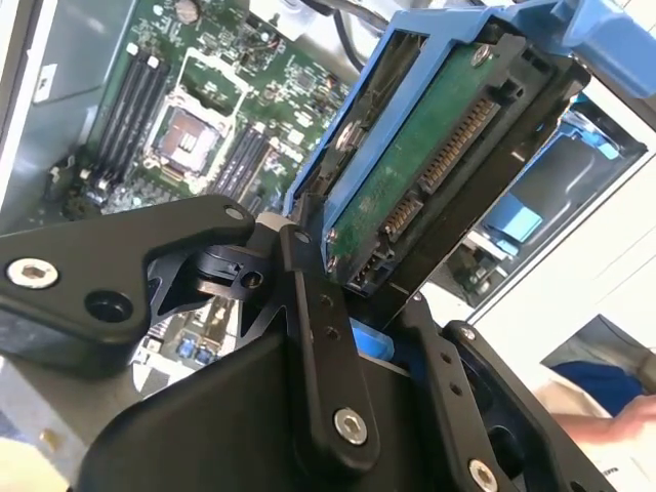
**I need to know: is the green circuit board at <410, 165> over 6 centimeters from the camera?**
yes

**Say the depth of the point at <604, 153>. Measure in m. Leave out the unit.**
0.30

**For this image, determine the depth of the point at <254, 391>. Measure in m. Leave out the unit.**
0.07

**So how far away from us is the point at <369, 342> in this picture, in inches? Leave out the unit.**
4

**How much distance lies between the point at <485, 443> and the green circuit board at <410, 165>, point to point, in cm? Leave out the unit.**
7

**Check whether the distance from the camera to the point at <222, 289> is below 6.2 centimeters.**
no

